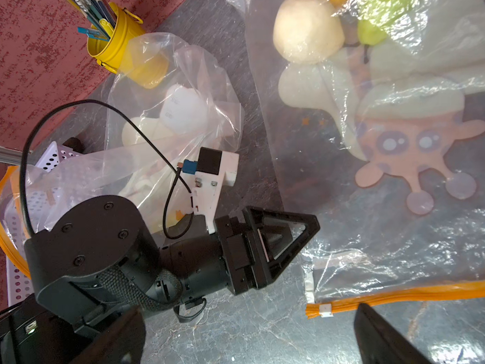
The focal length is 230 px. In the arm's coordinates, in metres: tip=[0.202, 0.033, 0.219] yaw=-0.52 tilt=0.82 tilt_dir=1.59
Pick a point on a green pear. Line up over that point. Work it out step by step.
Green pear: at (375, 31)
Spot straight below the gripper: (334, 269)
Error right in the picture ~ 0.069 m
Error up in the picture ~ 0.271 m
Picture right, in the arm's axes = (cos(yaw), sin(yaw)) = (cos(-0.52), sin(-0.52)) = (0.868, -0.497)
Picture up, in the arm's axes = (-sin(yaw), cos(yaw)) = (0.497, 0.868)
Move = error right * picture right + error up * picture up = 0.069 * (0.868, -0.497) + 0.271 * (0.497, 0.868) = (0.195, 0.201) m
Target = tip + move = (0.202, 0.033) + (0.195, 0.201) = (0.397, 0.234) m
Length of the move = sqrt(0.195**2 + 0.201**2) = 0.280 m
Lined up before moving (within 0.02 m)? 0.280 >= 0.02, so no
